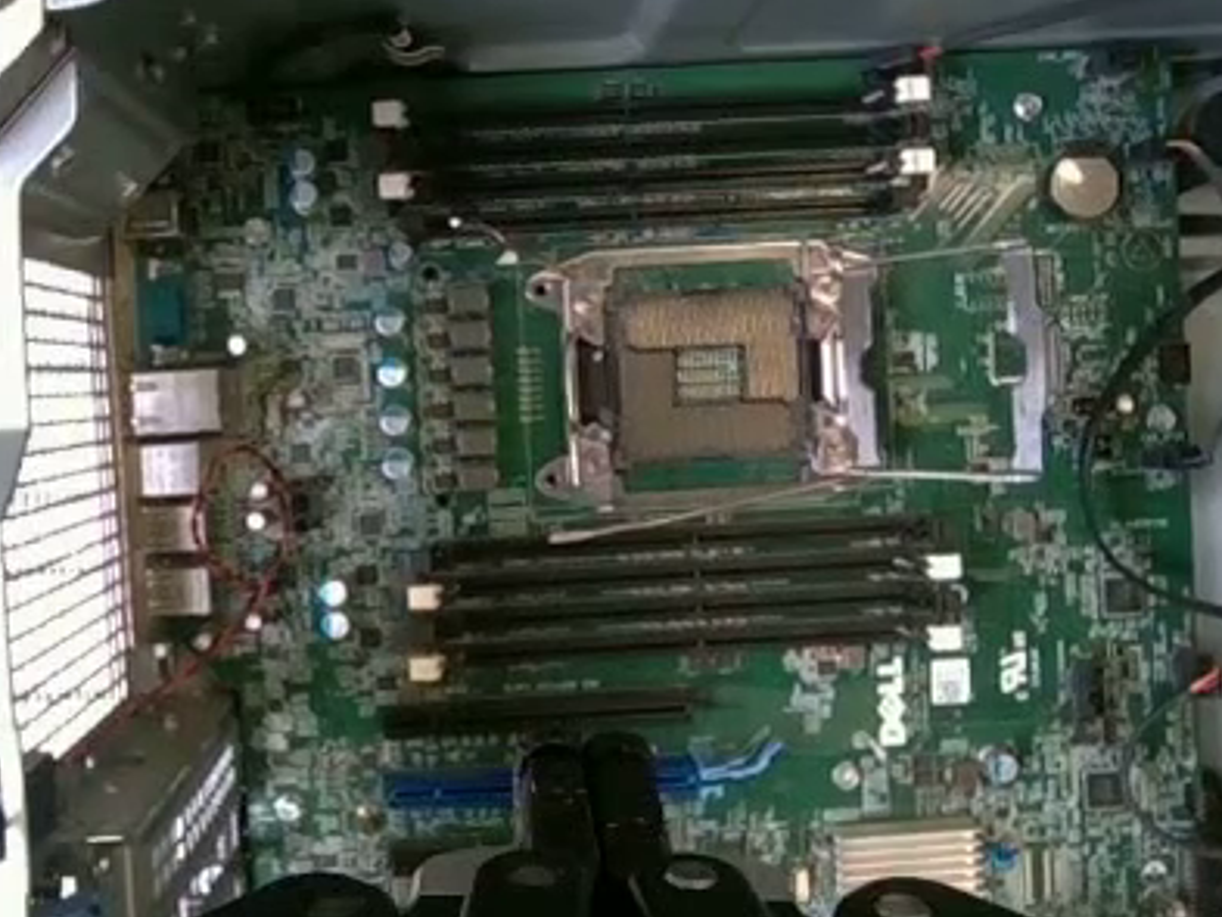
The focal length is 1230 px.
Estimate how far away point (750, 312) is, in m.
0.356
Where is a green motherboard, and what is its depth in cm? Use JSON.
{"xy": [878, 657], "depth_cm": 36.0}
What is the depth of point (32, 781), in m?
0.216
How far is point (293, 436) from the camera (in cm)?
35.8
